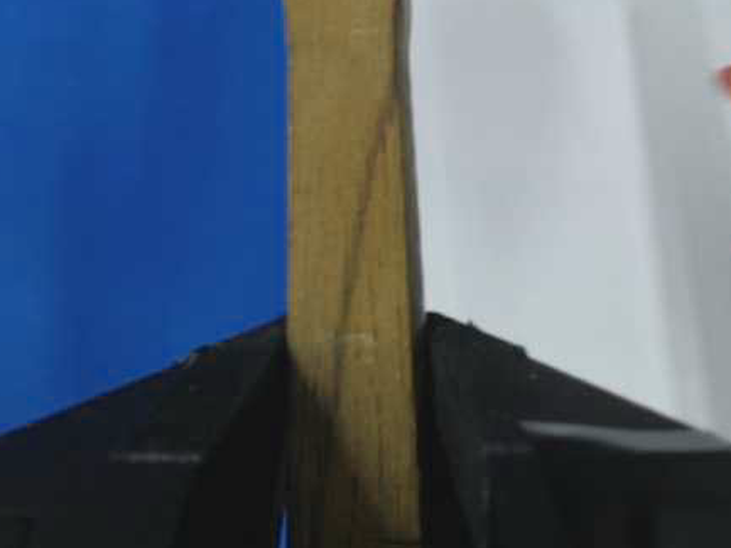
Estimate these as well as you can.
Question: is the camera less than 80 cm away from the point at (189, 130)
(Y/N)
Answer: Y

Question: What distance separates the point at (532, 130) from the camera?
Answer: 37.4 cm

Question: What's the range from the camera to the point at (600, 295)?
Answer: 34.3 cm

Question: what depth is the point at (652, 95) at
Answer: 36.3 cm

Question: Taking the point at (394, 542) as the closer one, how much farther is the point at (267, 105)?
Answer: 25.7 cm

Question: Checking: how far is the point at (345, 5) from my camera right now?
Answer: 14.8 cm

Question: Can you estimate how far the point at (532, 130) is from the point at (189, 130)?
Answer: 11.8 cm

